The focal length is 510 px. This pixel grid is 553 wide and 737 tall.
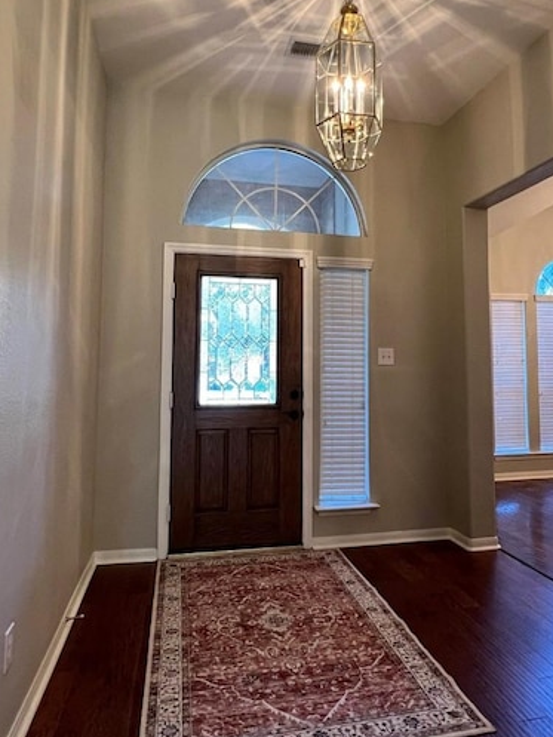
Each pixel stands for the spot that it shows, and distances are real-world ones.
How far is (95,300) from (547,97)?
9.60 feet

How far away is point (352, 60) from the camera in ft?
6.91

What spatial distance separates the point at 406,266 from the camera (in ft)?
12.4

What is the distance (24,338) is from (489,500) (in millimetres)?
3166

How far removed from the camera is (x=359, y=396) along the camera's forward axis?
3.76 meters

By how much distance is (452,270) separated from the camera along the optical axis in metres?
3.72

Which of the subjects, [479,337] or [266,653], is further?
[479,337]

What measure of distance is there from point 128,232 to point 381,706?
2975 millimetres

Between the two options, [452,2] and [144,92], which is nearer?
[452,2]

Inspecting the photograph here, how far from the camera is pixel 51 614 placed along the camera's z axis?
232 cm

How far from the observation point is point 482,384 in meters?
3.58

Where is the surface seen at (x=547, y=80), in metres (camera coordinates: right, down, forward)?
(1.53, -1.62, 2.65)

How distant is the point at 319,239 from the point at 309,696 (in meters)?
2.75

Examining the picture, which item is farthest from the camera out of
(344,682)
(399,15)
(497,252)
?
(497,252)

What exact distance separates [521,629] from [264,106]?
11.6ft

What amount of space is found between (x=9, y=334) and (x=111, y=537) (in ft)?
7.20

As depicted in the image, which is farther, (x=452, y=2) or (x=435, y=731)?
(x=452, y=2)

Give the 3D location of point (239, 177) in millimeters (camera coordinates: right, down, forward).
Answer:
(-262, -1428, 3629)

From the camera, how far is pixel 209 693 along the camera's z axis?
2.10 meters

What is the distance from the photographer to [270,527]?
12.1 feet

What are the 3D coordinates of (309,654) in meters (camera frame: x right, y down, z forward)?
(0.15, 1.23, 2.34)

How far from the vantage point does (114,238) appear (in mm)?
3422

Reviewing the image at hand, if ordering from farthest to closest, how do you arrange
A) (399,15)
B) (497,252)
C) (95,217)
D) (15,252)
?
(497,252) → (95,217) → (399,15) → (15,252)
